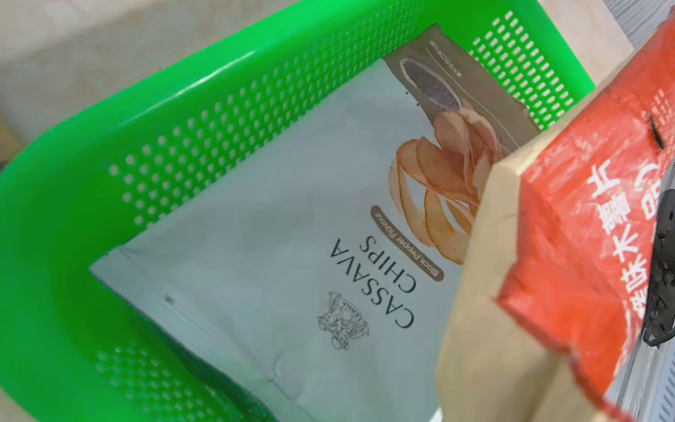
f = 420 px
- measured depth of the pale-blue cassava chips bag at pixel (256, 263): 242 millimetres.
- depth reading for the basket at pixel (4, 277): 172 millimetres.
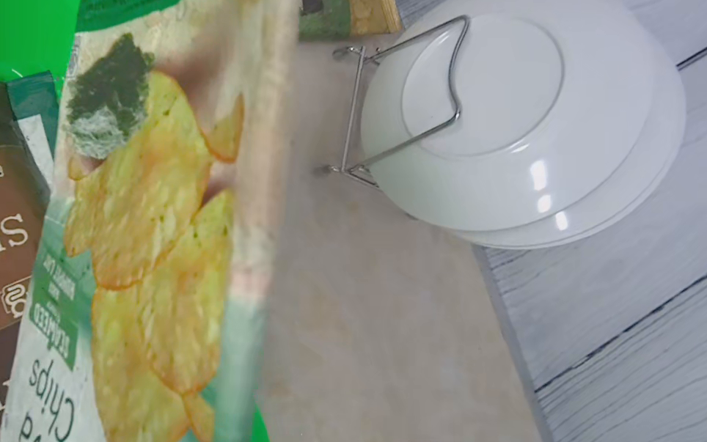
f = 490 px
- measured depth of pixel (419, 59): 409 millimetres.
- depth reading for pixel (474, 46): 394 millimetres.
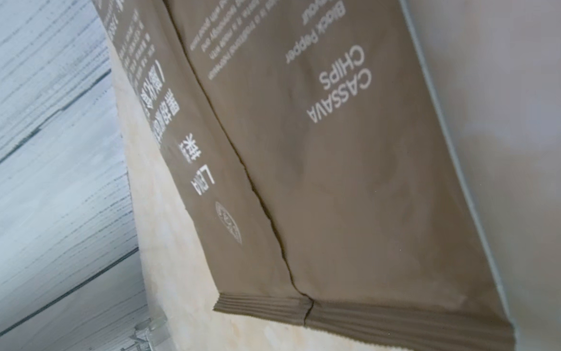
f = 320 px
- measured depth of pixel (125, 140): 351 millimetres.
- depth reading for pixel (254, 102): 127 millimetres.
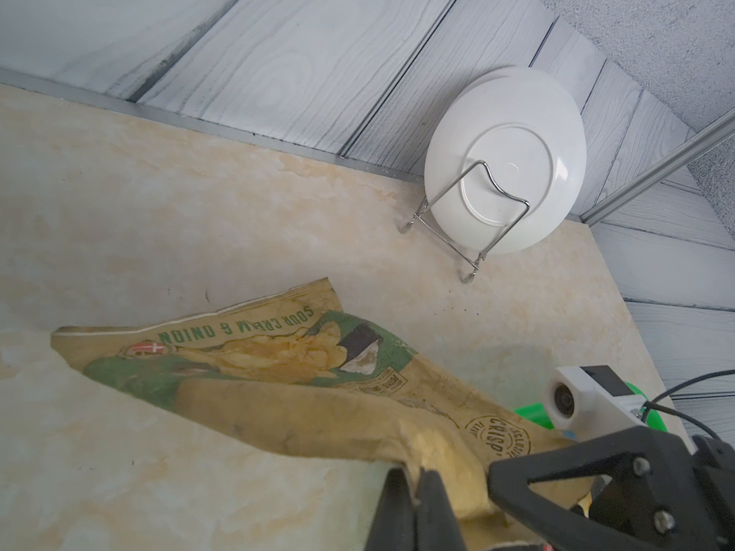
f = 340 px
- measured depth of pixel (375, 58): 373 millimetres.
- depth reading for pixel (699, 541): 101 millimetres.
